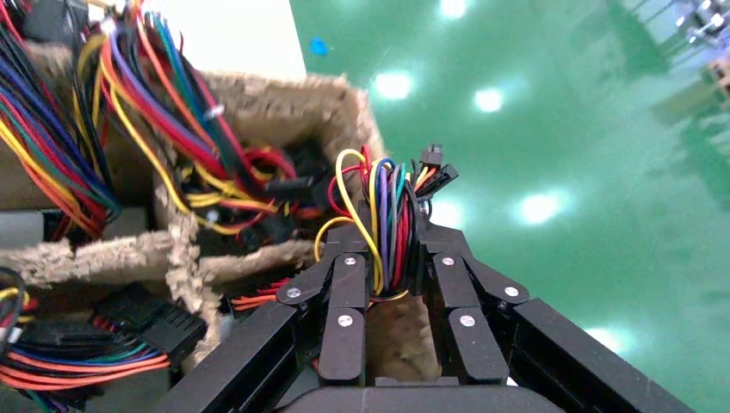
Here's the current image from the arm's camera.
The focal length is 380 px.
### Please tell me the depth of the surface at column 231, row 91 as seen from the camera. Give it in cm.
That's 19.8 cm.

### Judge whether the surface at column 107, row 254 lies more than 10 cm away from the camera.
Yep

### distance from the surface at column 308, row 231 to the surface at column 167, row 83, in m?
~0.108 m

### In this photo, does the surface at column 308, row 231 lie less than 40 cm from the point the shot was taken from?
Yep

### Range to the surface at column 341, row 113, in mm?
Approximately 234 mm.

